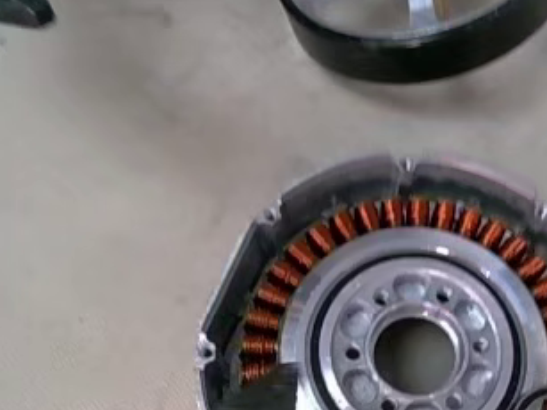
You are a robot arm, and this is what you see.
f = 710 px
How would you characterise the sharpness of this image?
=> The image is somewhat soft and lacks fine detail.
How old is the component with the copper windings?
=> The photo does not reveal how old the component is.
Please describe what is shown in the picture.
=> The picture shows a partly visible motor-like assembly with a ring of copper coils around a metal hub, resting on a pale surface near a dark ring-shaped part.
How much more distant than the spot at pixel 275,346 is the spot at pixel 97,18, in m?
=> Looks like 0.070 m.
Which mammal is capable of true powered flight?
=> The bat.
